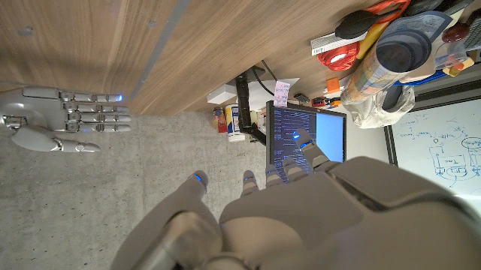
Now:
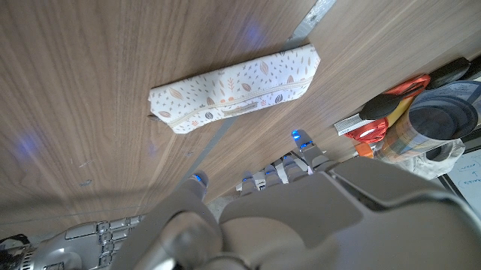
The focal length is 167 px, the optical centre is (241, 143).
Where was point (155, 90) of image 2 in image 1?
out of view
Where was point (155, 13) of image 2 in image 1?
out of view
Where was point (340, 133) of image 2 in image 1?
[313, 52]
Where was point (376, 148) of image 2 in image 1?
[343, 86]
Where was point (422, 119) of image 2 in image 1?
[386, 57]
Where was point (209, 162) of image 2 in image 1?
[175, 46]
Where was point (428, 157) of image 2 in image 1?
[383, 108]
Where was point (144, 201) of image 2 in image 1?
[107, 87]
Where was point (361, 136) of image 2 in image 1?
[331, 61]
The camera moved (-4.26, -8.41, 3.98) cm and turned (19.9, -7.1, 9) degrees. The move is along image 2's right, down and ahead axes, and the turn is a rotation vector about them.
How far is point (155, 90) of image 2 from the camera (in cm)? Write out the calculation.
In image 1: out of view, so can't triangulate
Depth by eye ≈ 18.8 cm
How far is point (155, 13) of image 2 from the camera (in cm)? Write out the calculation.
In image 1: out of view, so can't triangulate
Depth by eye ≈ 13.3 cm
